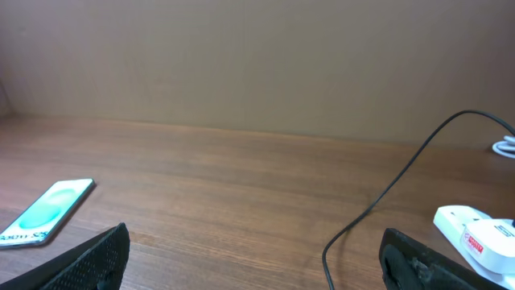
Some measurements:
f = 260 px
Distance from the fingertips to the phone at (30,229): 16 inches.
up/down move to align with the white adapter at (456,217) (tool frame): Down 6 inches.
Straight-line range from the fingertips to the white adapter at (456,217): 13 inches.
